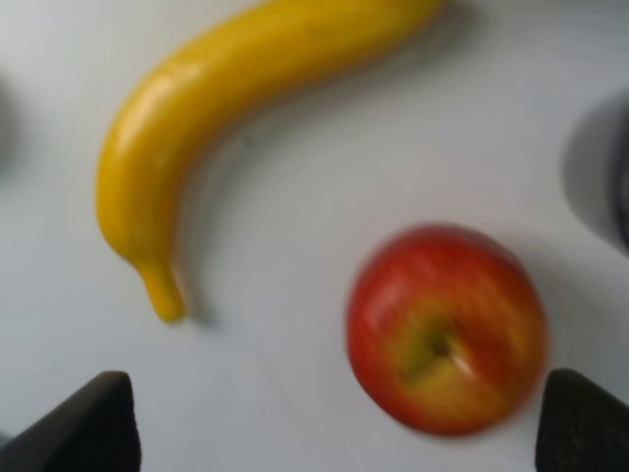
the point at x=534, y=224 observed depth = 27.5 centimeters
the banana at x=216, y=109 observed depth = 26.4 centimeters
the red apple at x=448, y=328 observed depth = 21.6 centimeters
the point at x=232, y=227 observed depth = 30.2 centimeters
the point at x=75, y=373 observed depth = 33.0 centimeters
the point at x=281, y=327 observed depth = 30.4 centimeters
